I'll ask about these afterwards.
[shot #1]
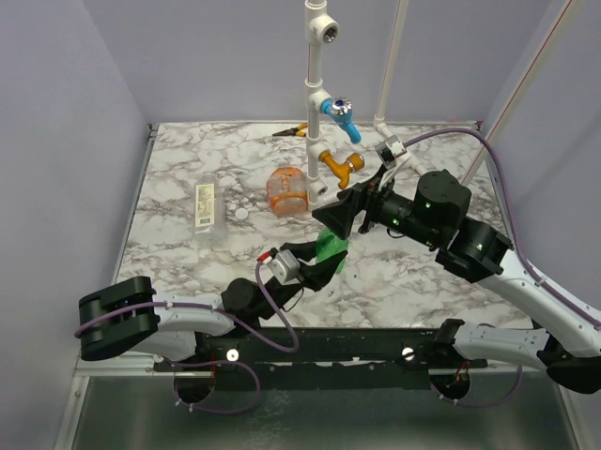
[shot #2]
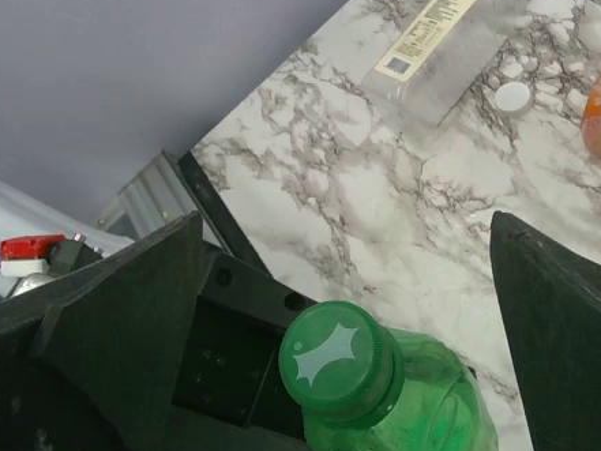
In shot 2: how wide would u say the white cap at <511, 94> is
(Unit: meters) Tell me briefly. Somewhere near 0.039 m.
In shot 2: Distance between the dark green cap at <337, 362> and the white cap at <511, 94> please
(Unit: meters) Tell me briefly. ~0.491 m
